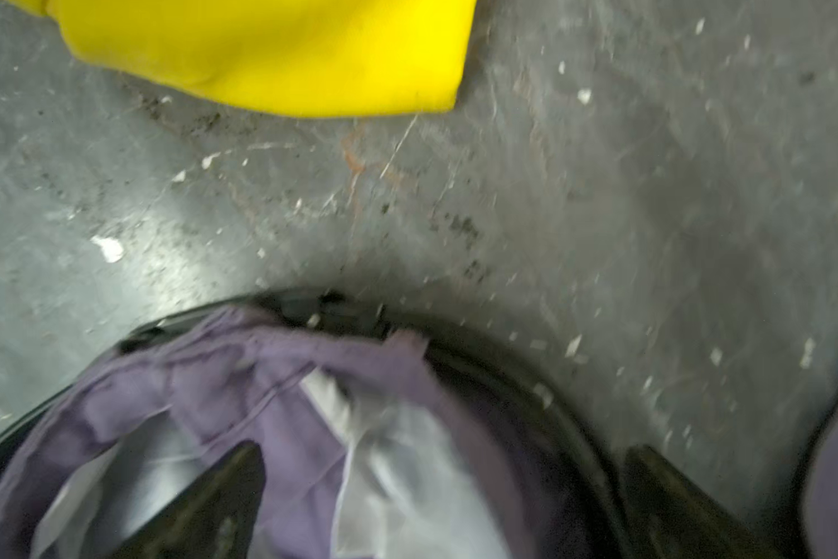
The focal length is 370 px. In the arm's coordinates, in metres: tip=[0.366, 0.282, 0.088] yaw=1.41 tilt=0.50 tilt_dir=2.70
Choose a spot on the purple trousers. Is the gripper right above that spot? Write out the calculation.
Purple trousers: pixel (258, 374)
Spot straight below the gripper: (427, 371)
Gap right in the image ≈ -0.058 m
Gap up in the image ≈ 0.011 m
Image right, in the arm's axes = (cos(yaw), sin(yaw)) = (cos(1.41), sin(1.41)) = (0.160, 0.987)
Image up, in the arm's axes = (-sin(yaw), cos(yaw)) = (-0.987, 0.160)
Move = gap right * image right + gap up * image up = -0.058 * (0.160, 0.987) + 0.011 * (-0.987, 0.160) = (-0.020, -0.055) m
Goal = tip + move = (0.366, 0.282) + (-0.020, -0.055) = (0.346, 0.227) m
Distance to move = sqrt((-0.020)^2 + (-0.055)^2) = 0.059 m
Lined up (within 0.02 m)? 0.059 >= 0.02, so no
